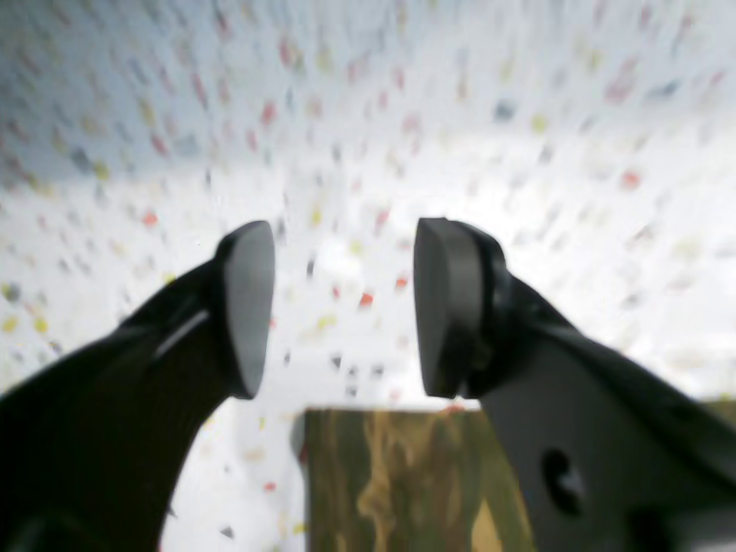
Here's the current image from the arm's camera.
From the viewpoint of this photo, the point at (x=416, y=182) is 10.2 inches away.
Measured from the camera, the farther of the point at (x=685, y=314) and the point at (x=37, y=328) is the point at (x=37, y=328).
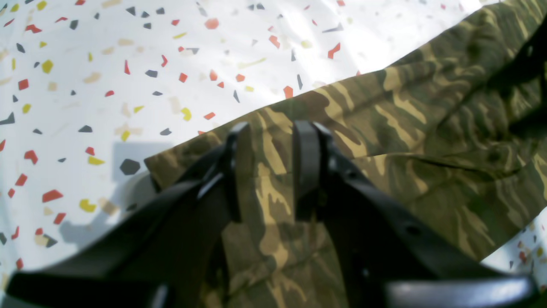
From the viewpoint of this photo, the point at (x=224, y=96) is 8.3 inches away.
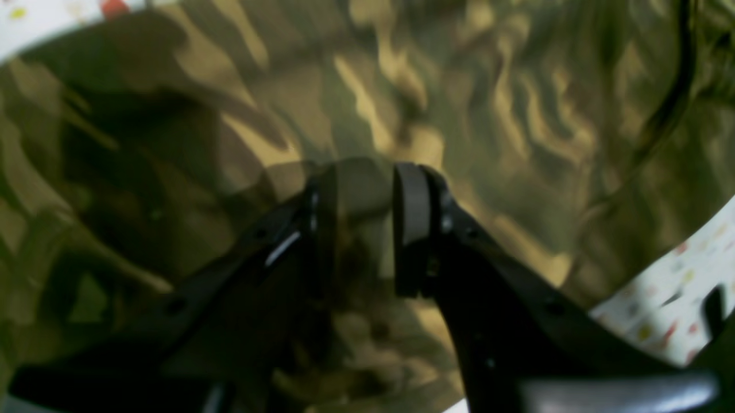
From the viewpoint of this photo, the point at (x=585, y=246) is 7.2 inches away.
